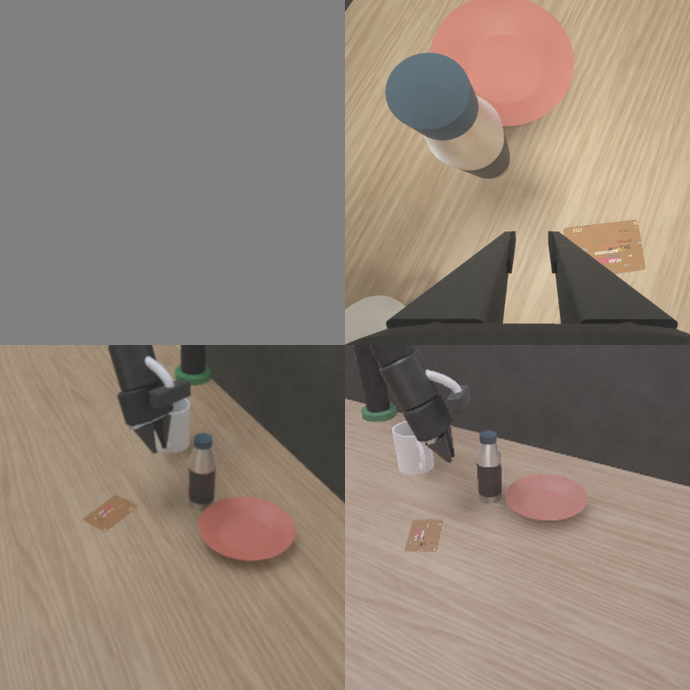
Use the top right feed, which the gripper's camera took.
Depth of the spot at pixel x=491, y=29 from the viewer, in inches? Answer: 8.4
Please tell me the depth of the spot at pixel x=379, y=91 as seen from the camera. Measure in inches. Answer: 8.4
Which has the larger distance to the camera, the spot at pixel x=553, y=275 or the bottle @ x=448, y=114? Answer: spot at pixel x=553, y=275
